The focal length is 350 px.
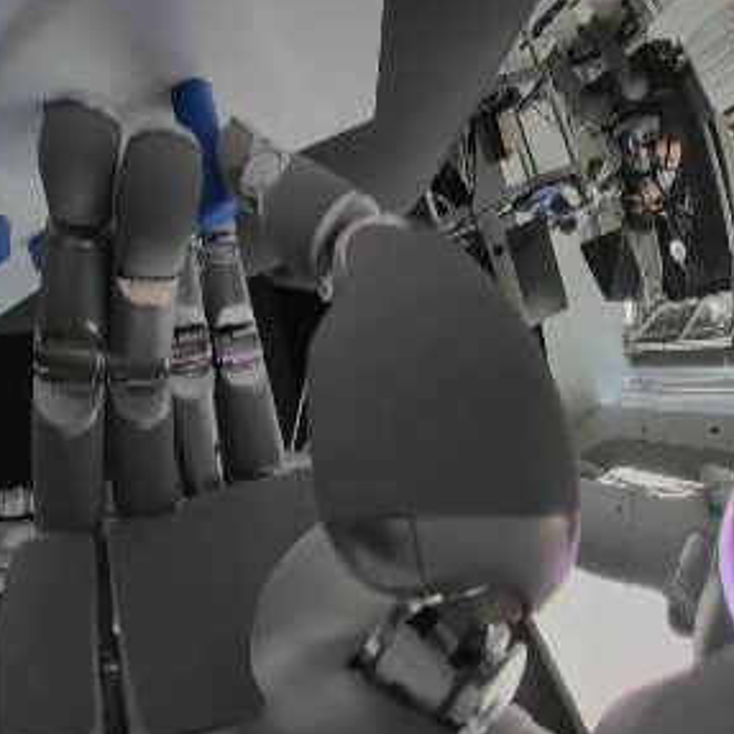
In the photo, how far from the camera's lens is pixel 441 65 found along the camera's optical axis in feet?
0.58

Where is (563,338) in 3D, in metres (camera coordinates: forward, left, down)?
(3.294, -2.001, -0.142)

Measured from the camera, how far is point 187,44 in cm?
8.2

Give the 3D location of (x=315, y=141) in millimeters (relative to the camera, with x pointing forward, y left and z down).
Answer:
(204, 31, -118)

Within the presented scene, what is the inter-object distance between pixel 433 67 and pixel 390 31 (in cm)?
5.8

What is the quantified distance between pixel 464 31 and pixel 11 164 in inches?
9.07

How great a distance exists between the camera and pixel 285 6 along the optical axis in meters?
0.09

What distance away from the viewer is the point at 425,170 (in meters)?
0.39

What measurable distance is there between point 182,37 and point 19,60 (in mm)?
55

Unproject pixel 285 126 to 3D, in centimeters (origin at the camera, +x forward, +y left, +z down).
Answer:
(16.8, 4.3, -10.7)

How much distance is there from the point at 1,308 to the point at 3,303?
0.02 m

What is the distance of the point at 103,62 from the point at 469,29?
0.594 ft

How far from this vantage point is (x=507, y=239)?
1246 millimetres

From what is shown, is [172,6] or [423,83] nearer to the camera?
[172,6]

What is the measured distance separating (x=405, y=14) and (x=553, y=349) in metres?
3.70

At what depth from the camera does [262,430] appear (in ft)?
0.36

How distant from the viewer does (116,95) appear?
0.08 meters

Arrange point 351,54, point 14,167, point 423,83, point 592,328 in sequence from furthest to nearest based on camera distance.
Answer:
1. point 592,328
2. point 423,83
3. point 351,54
4. point 14,167

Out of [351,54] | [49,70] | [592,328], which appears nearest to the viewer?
[49,70]

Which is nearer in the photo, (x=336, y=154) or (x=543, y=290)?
(x=336, y=154)

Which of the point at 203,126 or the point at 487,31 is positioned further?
the point at 487,31

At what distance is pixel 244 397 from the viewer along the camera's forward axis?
0.11 m

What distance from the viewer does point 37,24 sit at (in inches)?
1.65
